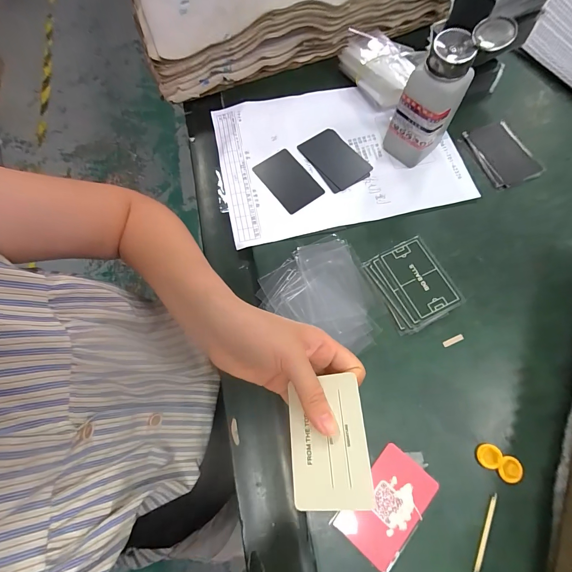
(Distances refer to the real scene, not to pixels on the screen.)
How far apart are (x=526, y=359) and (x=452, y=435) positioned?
0.340 ft

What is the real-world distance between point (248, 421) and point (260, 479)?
0.053 m

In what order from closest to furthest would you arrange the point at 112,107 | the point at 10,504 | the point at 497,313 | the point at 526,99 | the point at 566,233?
the point at 10,504 → the point at 497,313 → the point at 566,233 → the point at 526,99 → the point at 112,107

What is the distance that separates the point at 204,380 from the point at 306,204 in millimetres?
235

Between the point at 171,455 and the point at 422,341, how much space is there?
0.275 meters

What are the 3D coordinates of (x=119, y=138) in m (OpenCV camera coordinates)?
(-0.757, -0.667, 1.436)

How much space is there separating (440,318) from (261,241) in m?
0.211

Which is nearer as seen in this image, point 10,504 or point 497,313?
point 10,504

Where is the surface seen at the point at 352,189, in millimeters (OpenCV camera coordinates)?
(81, -117, 386)

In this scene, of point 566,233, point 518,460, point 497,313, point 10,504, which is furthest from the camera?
point 566,233

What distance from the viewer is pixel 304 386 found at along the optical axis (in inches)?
8.66

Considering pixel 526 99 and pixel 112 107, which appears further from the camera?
pixel 112 107

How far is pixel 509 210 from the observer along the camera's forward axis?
369mm

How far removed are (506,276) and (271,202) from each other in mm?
272

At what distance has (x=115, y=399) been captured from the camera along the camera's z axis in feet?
0.886

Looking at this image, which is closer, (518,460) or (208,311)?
(208,311)

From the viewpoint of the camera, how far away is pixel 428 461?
29.2 centimetres

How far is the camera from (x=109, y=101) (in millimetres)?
1511

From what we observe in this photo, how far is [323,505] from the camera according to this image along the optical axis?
0.207 meters

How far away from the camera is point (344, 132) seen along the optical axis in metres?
0.412

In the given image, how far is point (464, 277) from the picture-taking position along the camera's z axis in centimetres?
34.2

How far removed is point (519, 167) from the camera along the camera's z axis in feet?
1.277

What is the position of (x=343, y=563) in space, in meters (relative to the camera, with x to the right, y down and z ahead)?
(0.049, 0.235, 0.269)
